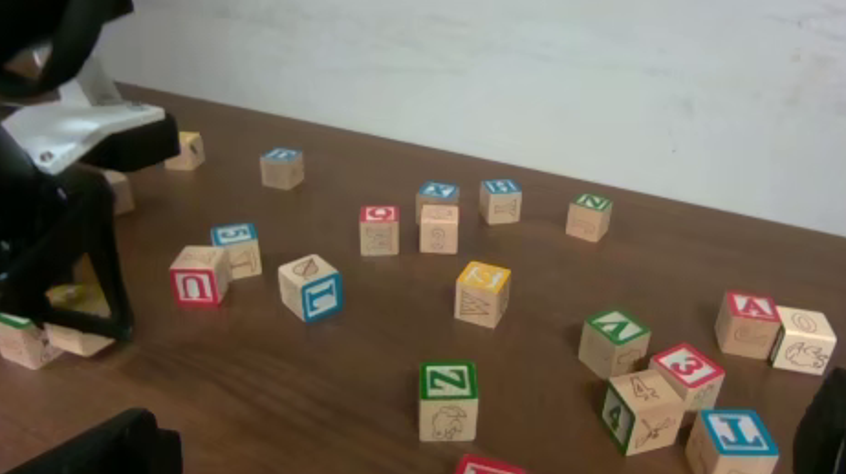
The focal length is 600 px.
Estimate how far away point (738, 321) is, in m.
0.385
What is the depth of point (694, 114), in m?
0.570
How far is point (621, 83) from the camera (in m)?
0.585
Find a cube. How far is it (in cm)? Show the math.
Position in the image: (733, 456)
Opposite edges: (687, 453), (777, 453)
Size in the image = 777 - 687 = 90 px
Actual size ≈ 4.2 cm
Distance from the camera = focal length · actual size / size in the image = 600 · 4.2 / 90 = 28.0 cm
